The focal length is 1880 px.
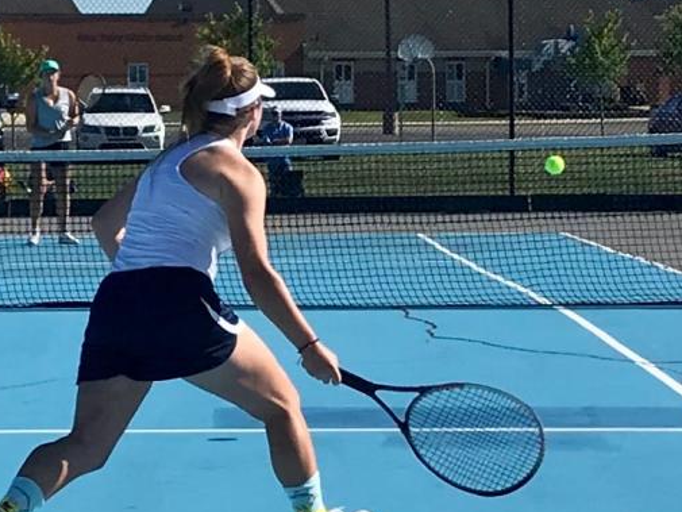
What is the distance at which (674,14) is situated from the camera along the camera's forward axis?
42.0 metres

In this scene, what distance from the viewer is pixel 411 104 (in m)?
45.7

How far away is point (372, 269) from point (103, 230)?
32.5 feet

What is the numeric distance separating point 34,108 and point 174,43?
26.8m

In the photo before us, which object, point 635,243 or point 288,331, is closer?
point 288,331

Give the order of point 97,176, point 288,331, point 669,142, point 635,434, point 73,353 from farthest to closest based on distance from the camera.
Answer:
point 97,176 > point 669,142 > point 73,353 > point 635,434 > point 288,331

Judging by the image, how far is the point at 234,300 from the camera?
13032 millimetres

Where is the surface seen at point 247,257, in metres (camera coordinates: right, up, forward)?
(-0.26, 0.00, 5.14)

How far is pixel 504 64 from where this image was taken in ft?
162

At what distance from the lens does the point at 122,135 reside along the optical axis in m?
28.1

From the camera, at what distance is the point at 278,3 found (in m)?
60.0

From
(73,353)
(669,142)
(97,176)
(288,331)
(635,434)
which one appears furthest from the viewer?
(97,176)

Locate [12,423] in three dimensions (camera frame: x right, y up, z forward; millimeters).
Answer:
(-1474, -752, 8399)

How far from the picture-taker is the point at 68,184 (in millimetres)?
16628

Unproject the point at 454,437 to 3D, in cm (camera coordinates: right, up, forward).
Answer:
(37, -58, 608)

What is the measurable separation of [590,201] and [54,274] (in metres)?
6.84

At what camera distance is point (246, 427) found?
8243 millimetres

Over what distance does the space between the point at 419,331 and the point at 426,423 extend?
220 inches

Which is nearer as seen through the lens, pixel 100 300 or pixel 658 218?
pixel 100 300

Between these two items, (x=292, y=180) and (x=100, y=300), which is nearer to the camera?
(x=100, y=300)

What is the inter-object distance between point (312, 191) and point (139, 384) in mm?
17613

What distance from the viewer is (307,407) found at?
28.7 feet

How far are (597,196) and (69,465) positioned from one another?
14423mm
